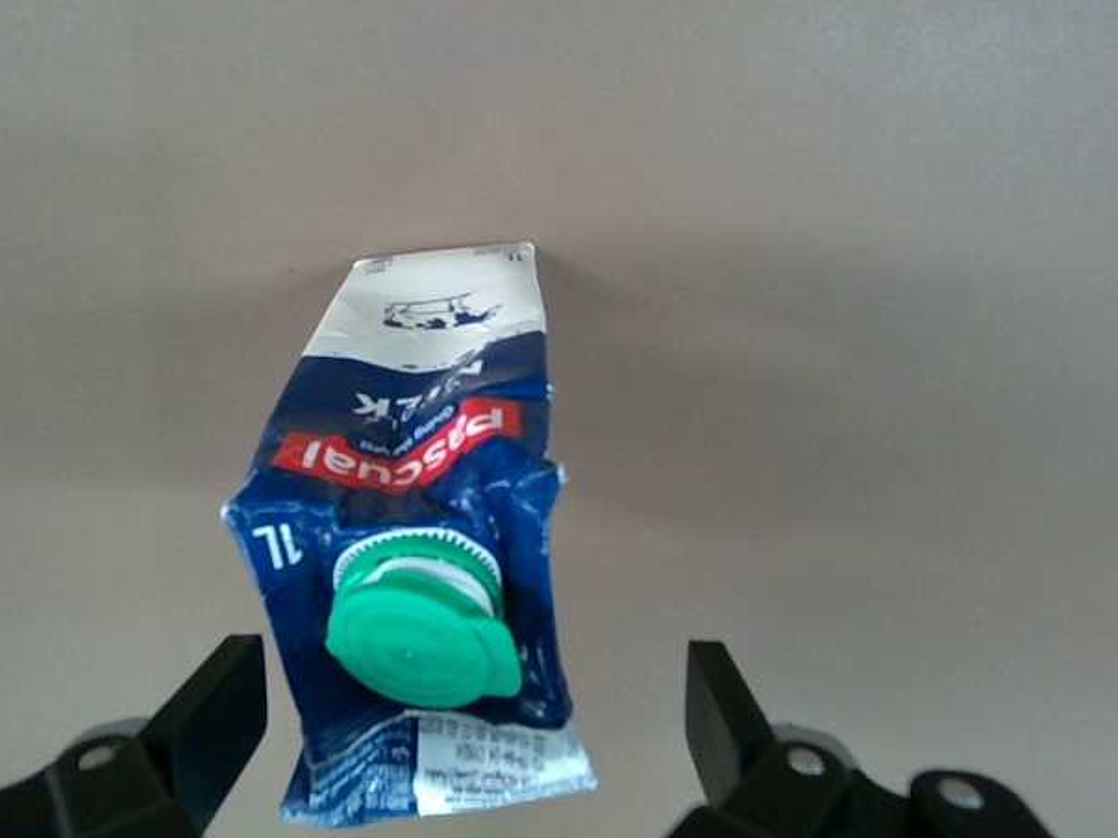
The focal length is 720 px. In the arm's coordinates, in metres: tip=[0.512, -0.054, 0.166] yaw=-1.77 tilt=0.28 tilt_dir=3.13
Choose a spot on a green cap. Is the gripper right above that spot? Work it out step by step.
Green cap: at (417, 629)
Going straight down, the gripper lands at: (483, 657)
Gap right in the picture ~ -0.009 m
Gap up in the picture ~ 0.036 m
Picture right, in the arm's axes = (cos(yaw), sin(yaw)) = (cos(-1.77), sin(-1.77)) = (-0.198, -0.980)
Picture up, in the arm's axes = (-sin(yaw), cos(yaw)) = (0.980, -0.198)
Move = gap right * picture right + gap up * picture up = -0.009 * (-0.198, -0.980) + 0.036 * (0.980, -0.198) = (0.037, 0.002) m
Target = tip + move = (0.512, -0.054) + (0.037, 0.002) = (0.549, -0.052) m
Distance to move = sqrt(0.037**2 + 0.002**2) = 0.037 m
Lined up (within 0.02 m)? 0.037 >= 0.02, so no
